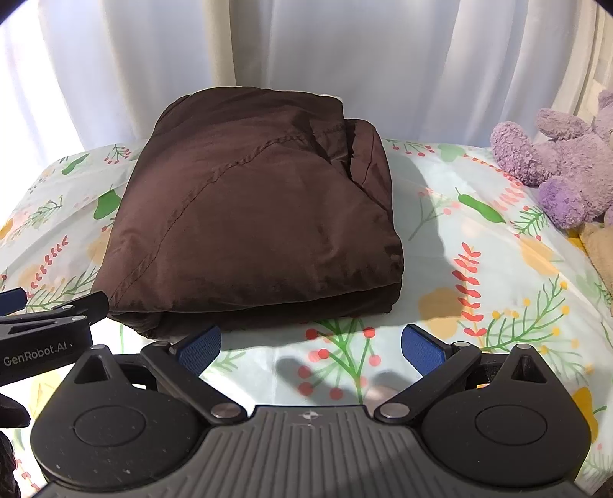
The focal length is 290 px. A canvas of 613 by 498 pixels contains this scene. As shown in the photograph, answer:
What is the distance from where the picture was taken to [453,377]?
0.069 meters

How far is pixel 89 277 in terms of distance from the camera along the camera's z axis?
28.4cm

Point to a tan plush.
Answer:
(598, 249)

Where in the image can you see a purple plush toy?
(556, 161)

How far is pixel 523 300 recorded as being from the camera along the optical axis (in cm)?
26.1

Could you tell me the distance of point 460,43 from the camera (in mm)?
376

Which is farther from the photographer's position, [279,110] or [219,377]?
[279,110]

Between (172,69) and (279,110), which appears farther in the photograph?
(172,69)

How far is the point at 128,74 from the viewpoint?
40.4 centimetres

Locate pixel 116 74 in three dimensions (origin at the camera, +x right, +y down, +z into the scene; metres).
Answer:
(-0.415, -0.404, 0.390)

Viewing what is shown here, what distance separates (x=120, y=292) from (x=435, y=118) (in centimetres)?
65.3

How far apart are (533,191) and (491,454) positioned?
1.754ft

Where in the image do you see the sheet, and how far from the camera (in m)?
[479, 268], 0.291 m

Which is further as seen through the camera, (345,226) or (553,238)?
(553,238)

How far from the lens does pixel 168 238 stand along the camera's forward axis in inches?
7.59

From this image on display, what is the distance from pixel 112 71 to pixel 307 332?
0.643m

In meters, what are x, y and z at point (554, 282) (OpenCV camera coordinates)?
(0.307, 0.020, 0.268)

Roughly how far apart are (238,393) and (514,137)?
544 mm

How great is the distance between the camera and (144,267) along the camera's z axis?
188mm

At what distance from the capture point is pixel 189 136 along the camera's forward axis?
26.5cm
